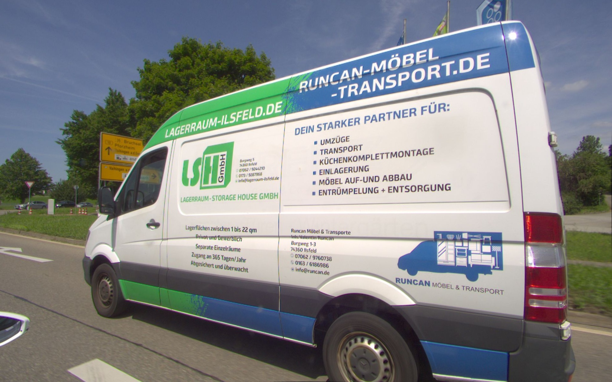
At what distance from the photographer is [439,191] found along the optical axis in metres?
2.00

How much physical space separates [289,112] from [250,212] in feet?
3.02

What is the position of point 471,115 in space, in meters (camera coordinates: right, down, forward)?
(1.05, -0.50, 1.99)

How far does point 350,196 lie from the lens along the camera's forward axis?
7.66 feet

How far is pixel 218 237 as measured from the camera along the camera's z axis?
9.75 feet

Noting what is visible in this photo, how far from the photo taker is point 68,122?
98.5 ft

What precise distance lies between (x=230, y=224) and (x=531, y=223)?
2.27 m

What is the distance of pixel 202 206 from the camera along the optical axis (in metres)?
3.16

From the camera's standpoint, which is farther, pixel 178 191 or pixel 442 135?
pixel 178 191

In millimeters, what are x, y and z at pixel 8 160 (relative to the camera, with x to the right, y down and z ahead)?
(-55320, -6504, 58183)

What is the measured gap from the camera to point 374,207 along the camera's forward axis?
2.23m

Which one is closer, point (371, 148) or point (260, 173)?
point (371, 148)

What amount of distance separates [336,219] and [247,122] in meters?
1.33

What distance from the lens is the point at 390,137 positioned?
2.23 meters

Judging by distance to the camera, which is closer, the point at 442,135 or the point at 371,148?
the point at 442,135

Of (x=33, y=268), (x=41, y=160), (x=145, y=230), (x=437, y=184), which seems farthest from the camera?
(x=41, y=160)

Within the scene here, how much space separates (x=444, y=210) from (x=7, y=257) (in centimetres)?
1127

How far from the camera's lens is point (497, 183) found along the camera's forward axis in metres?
1.85

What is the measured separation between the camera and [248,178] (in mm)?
2830

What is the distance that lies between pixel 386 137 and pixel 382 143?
0.15 ft

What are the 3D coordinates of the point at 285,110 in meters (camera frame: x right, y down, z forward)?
(-0.19, -0.72, 2.74)

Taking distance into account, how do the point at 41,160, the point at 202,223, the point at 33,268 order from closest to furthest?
the point at 202,223, the point at 33,268, the point at 41,160

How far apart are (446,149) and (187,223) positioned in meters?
2.50
